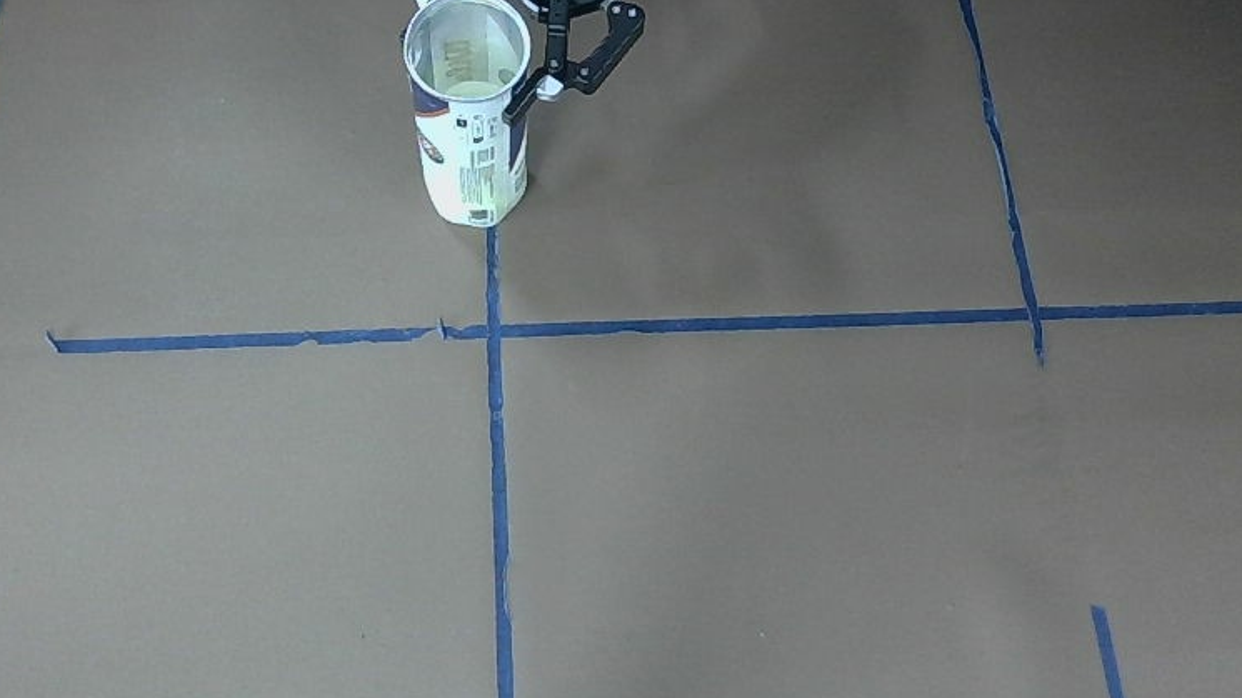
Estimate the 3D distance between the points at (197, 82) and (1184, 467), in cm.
78.6
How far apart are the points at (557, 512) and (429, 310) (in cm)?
17.2
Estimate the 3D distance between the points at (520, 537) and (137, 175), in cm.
39.6
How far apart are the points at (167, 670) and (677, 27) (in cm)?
59.9
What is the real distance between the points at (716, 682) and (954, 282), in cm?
33.9
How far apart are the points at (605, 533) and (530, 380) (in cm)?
11.7
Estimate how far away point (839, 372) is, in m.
0.836
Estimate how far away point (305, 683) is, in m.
0.735
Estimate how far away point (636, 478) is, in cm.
79.3
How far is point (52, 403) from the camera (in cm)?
80.4
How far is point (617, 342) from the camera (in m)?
0.836
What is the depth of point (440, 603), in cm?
75.7
